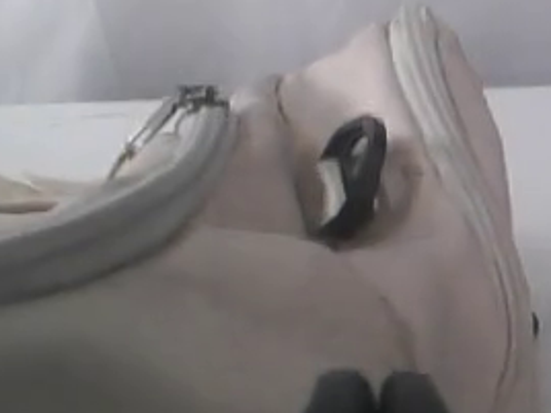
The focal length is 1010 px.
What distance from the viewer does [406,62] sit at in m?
0.309

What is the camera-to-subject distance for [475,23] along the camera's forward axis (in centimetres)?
77.9

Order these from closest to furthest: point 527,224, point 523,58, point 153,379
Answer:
point 153,379 → point 527,224 → point 523,58

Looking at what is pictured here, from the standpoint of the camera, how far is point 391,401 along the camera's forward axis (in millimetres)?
107

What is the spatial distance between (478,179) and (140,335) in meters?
0.116

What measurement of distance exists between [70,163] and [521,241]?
308 mm

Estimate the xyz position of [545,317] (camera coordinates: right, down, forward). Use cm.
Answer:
(12.8, 5.3, 47.5)

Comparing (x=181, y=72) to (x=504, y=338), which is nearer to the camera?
(x=504, y=338)

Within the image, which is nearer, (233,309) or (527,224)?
(233,309)

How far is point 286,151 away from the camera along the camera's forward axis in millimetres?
285

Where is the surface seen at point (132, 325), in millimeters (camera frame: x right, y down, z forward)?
(-26, 21, 186)

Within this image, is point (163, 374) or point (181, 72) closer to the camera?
point (163, 374)

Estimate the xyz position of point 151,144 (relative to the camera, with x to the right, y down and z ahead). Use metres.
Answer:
(-0.032, -0.016, 0.269)

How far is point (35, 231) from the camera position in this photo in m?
0.184

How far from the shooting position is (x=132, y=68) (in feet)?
2.705

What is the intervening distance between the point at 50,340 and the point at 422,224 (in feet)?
0.333

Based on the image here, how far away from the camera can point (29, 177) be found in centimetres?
66.8

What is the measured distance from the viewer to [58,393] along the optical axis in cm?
18.3

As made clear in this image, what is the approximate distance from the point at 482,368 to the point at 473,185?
61mm

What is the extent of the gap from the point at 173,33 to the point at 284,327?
0.639 m

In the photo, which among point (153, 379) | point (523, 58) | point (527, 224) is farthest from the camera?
point (523, 58)

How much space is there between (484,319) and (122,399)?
8.4 cm

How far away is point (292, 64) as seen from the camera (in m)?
0.810
